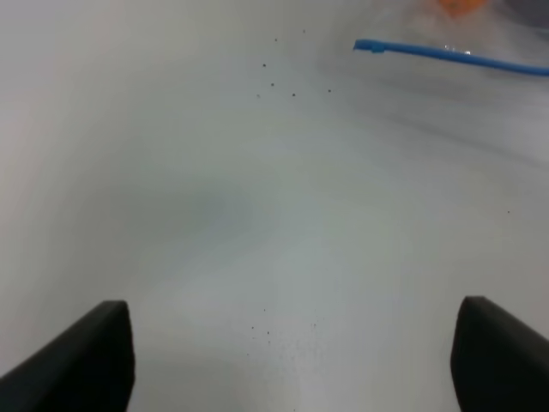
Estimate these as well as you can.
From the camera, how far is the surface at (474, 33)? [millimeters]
About 535 mm.

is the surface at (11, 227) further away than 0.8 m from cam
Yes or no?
No.

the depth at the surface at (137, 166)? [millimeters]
About 434 mm.

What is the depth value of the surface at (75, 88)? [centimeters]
About 47.5 cm.

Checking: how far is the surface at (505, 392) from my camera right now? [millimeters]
About 99 mm.

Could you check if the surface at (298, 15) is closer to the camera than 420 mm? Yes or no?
No.

